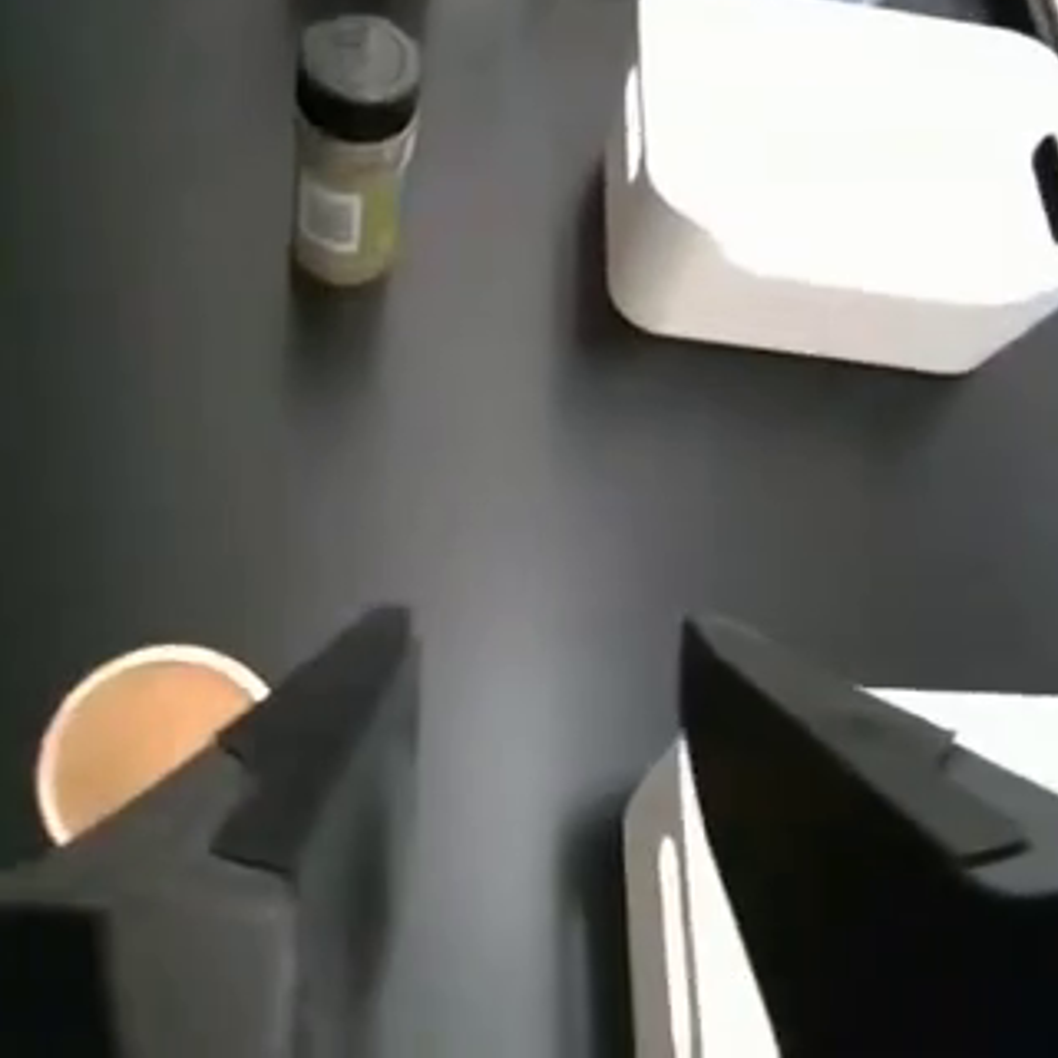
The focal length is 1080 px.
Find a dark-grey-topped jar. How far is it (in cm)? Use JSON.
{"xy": [362, 71], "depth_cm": 37.3}
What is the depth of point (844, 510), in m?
0.447
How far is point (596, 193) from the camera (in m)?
0.512
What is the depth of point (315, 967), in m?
0.064
